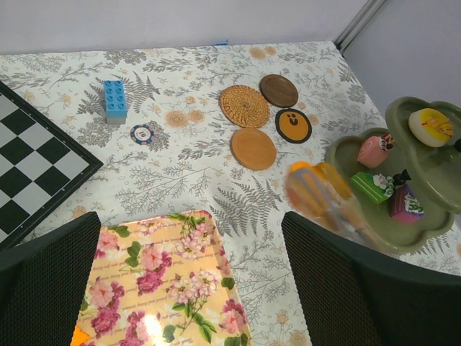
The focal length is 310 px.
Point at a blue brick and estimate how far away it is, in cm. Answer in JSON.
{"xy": [115, 100], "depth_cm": 50.6}
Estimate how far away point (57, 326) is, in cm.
10.2
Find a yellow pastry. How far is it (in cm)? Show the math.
Pixel: (431, 127)
Endpoints: (416, 111), (446, 141)
Apparent span = √((446 - 416)² + (141 - 111)²) = 42 px
Physical span ≈ 6.5 cm
Depth = focal length × physical span / apparent span = 310 × 6.5 / 42 = 48.0 cm
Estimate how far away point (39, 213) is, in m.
0.41
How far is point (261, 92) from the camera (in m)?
0.66
